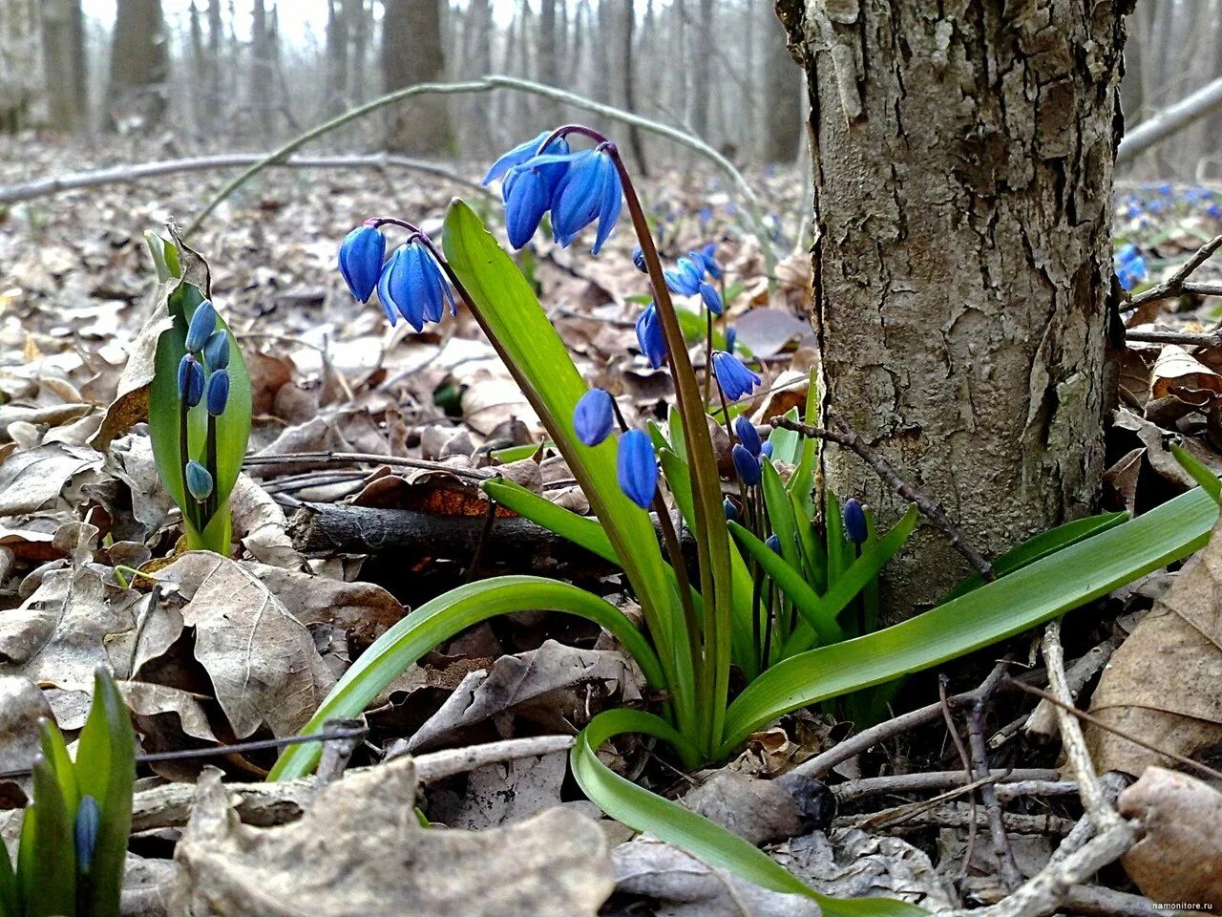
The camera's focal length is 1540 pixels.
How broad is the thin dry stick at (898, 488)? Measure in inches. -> 0.1 in
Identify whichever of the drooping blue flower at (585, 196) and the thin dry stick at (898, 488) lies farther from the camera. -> The thin dry stick
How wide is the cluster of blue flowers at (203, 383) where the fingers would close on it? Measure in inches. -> 0.4 in
